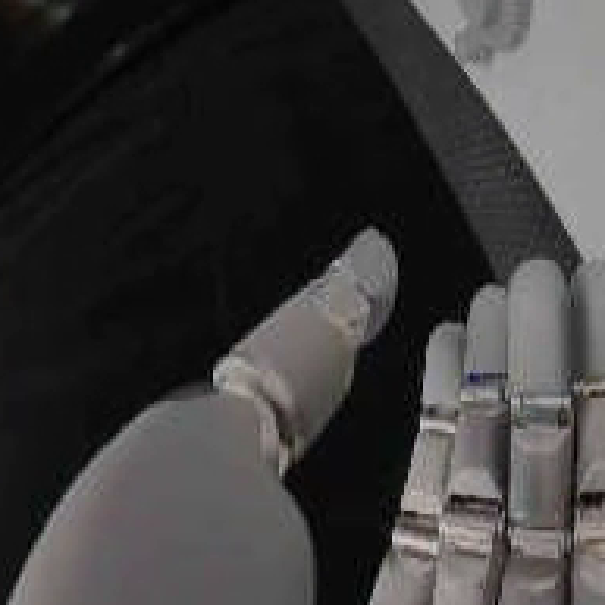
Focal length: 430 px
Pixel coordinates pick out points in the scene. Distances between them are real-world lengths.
Distance between the spot at pixel (36, 48) and the spot at pixel (139, 264) please
Write numbers in words. -> Twenty-seven inches
Distance between the spot at pixel (258, 217) and the spot at pixel (20, 343) please
Write numbers in words. -> Twenty-eight inches
Distance between the spot at pixel (496, 199) and the spot at pixel (70, 286) please
Write numbers in words. -> Forty-one inches
What distance is the spot at pixel (496, 199) from the camera at? Write numbers in words. -> Twelve inches
If I'm looking through this camera, how far away is the spot at pixel (70, 286)? Write numbers in words. -> Forty-one inches
How much distance separates the camera from the spot at pixel (64, 155)? Write numbers in words. -> Forty-nine inches
Estimate the distance between the camera and the spot at pixel (258, 217). Write numbers in words. -> Thirty-seven inches
